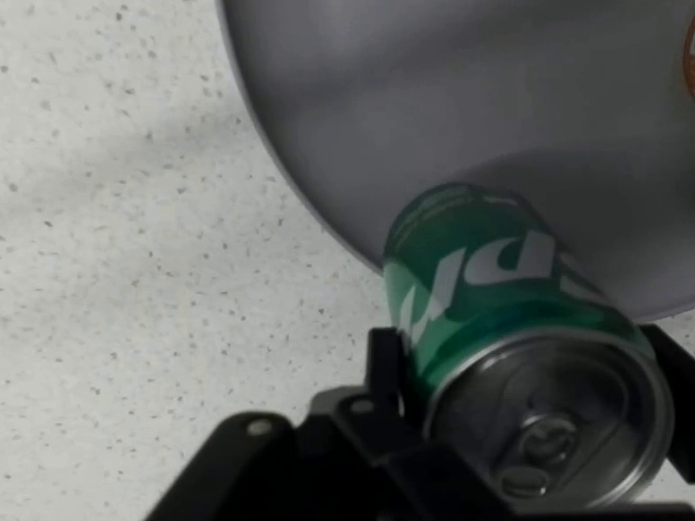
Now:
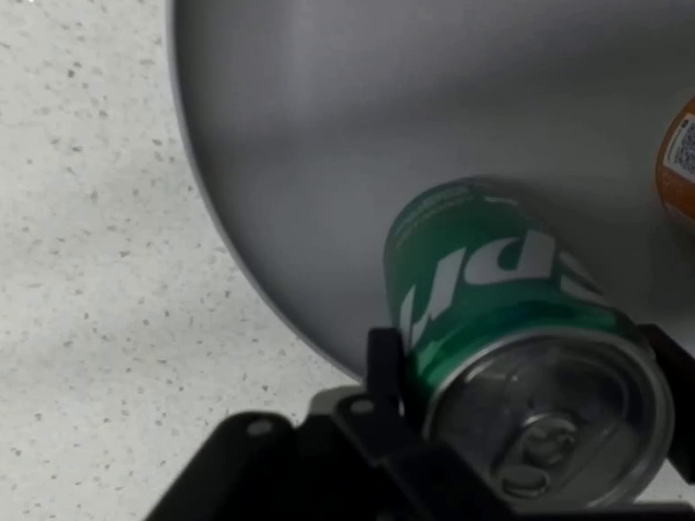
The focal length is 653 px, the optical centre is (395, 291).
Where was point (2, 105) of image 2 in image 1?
[57, 54]
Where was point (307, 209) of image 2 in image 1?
[350, 130]
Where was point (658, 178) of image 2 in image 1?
[686, 68]
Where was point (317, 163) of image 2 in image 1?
[357, 83]
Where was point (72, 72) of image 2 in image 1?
[120, 16]
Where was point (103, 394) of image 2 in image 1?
[171, 329]
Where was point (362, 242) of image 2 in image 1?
[405, 159]
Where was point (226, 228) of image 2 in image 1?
[278, 153]
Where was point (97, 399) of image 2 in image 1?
[166, 334]
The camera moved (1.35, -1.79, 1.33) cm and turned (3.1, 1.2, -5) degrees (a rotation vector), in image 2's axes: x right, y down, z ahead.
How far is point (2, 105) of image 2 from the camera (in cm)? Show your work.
Same point in image 1: (57, 54)
Lens distortion: small
Corrected for the turn = (57, 54) rotated by (-3.1, -1.2, 5) degrees = (67, 62)
Parallax in x = 67 - 2 = 65 px
Pixels from centre = 67 - 395 = -328 px
Depth = (focal length · move right - pixels from centre · move ahead) / parallax = (653 · 1.35 - (-328) · 1.33) / 65 = (881.55 - (-436.24)) / 65 = 1317.79 / 65 = 20.3 cm
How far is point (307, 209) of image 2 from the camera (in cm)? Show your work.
Same point in image 1: (350, 130)
Lens distortion: small
Corrected for the turn = (350, 130) rotated by (-3.1, -1.2, 5) degrees = (349, 163)
Parallax in y = 163 - 209 = -46 px
Pixels from centre = 163 - 291 = -128 px
Depth = (focal length · move down - pixels from centre · move ahead) / parallax = (653 · (-1.79) - (-128) · 1.33) / (-46) = (-1168.87 - (-170.24)) / (-46) = -998.63 / (-46) = 21.7 cm
